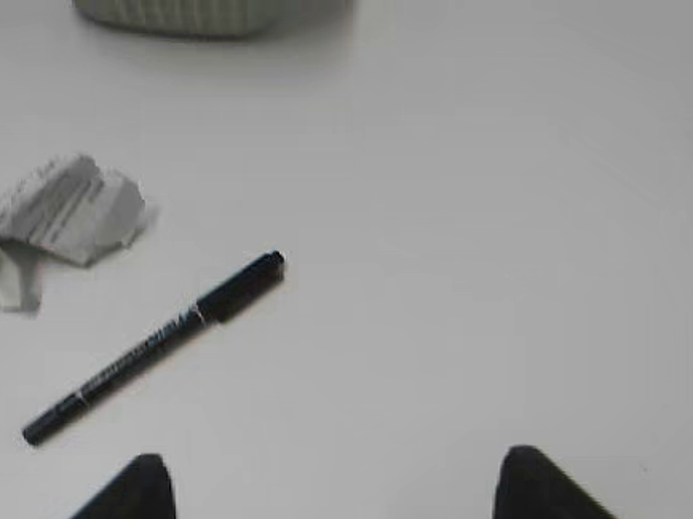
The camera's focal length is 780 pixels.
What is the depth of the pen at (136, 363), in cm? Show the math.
Actual size ≈ 13.8 cm
Endpoints: (26, 441), (284, 259)
Apparent size = √((284 − 26)² + (441 − 259)²) = 316 px
Depth = focal length × actual size / apparent size = 780 × 13.8 / 316 = 34.1 cm
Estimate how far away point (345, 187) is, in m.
0.401
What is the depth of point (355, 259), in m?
0.384
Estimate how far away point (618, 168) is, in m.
0.420
